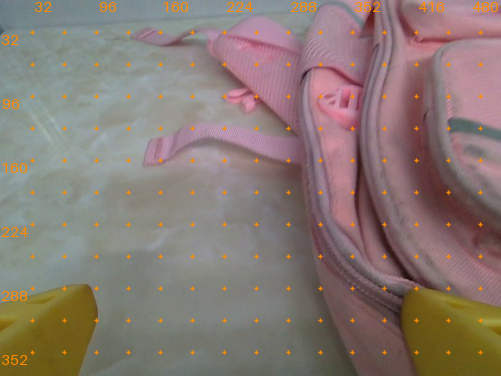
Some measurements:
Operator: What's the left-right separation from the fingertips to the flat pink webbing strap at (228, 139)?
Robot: 1.3 centimetres left.
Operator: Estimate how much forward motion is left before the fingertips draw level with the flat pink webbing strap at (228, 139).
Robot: 12.6 centimetres forward.
